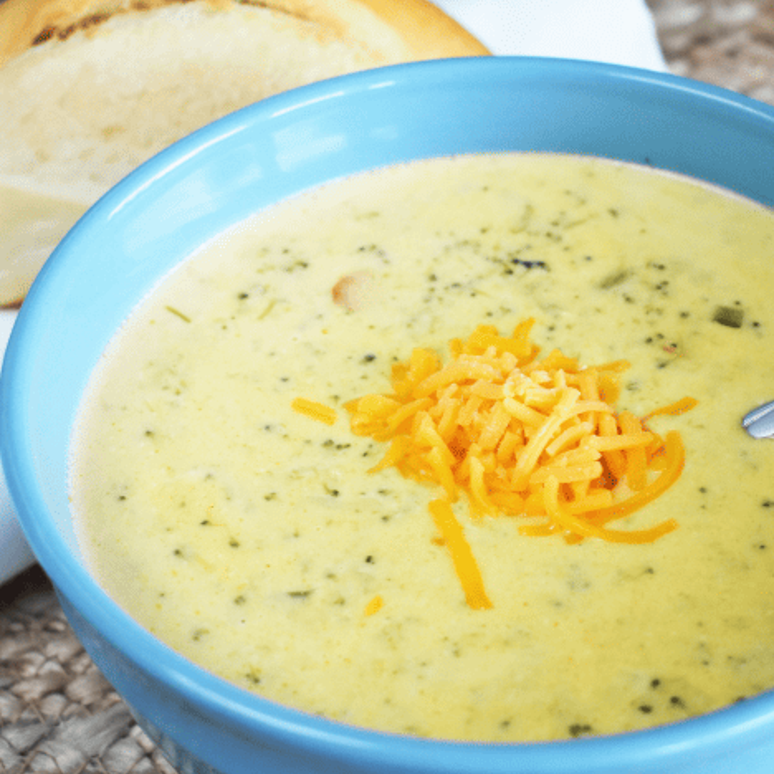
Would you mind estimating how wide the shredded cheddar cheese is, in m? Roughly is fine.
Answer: 0.06 m or so.
